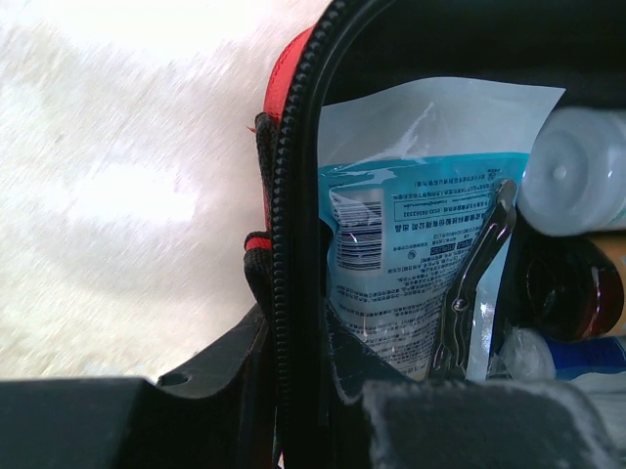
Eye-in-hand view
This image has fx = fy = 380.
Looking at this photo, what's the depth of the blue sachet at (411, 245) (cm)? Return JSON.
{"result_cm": 14.4}

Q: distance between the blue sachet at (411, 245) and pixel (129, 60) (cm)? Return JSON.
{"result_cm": 12.0}

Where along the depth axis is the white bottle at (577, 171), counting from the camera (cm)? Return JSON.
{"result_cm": 14.4}

